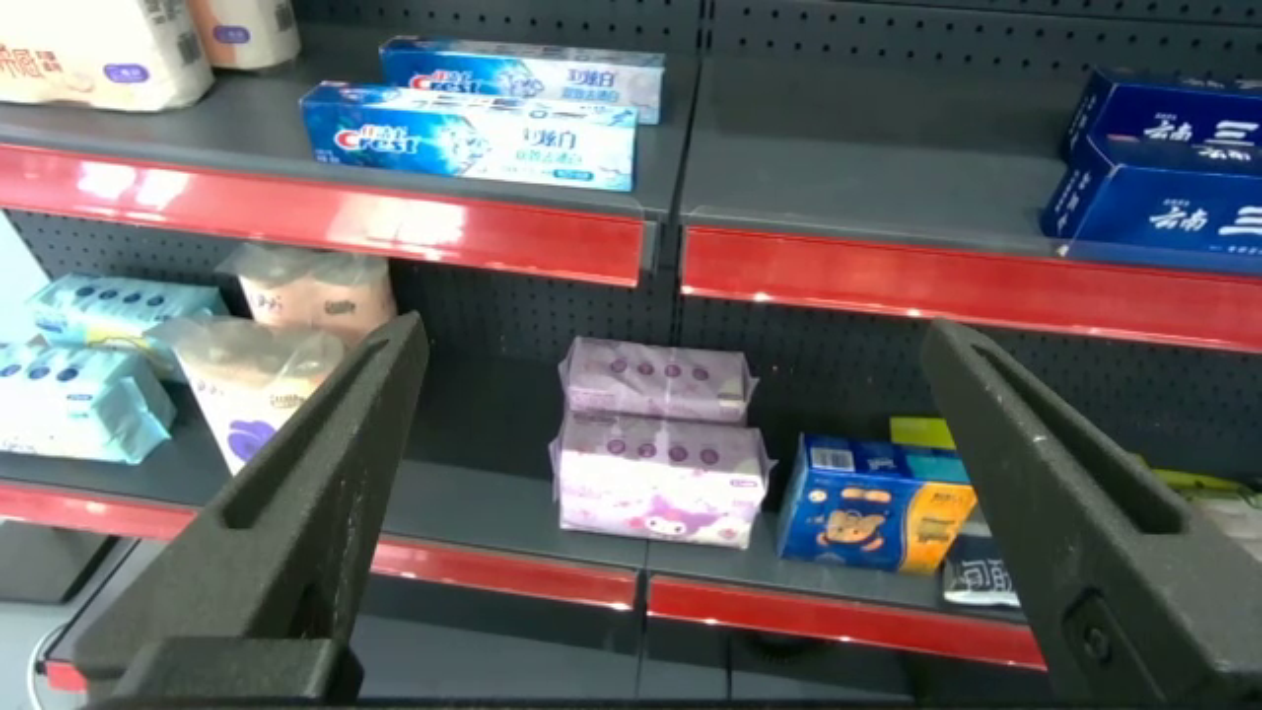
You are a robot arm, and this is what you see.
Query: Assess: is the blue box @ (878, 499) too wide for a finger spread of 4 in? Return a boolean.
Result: true
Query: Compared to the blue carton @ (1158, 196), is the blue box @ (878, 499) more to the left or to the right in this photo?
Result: left
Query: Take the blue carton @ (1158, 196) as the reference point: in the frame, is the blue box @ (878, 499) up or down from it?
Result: down
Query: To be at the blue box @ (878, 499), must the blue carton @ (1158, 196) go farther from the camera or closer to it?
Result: farther
